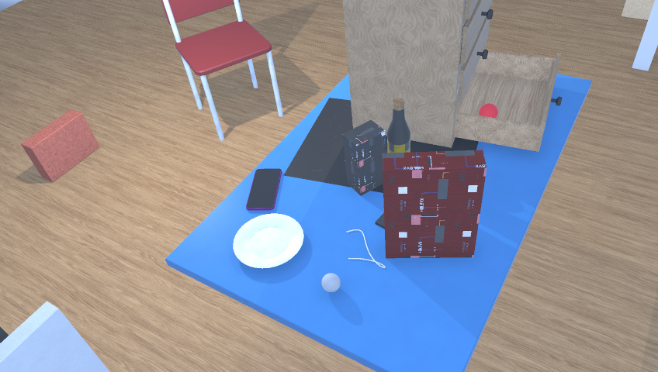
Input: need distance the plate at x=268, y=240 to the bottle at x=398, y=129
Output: approx 0.43 metres
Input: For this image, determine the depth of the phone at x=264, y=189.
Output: The phone at x=264, y=189 sits about 1.45 metres away.
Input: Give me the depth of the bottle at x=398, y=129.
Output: Roughly 1.34 metres from the viewpoint.
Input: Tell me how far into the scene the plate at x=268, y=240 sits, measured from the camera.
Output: Its depth is about 1.32 metres.
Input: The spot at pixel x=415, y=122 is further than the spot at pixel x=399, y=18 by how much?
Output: 0.20 metres, approximately.
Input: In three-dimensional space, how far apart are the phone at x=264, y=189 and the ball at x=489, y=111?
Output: They're about 0.68 metres apart.
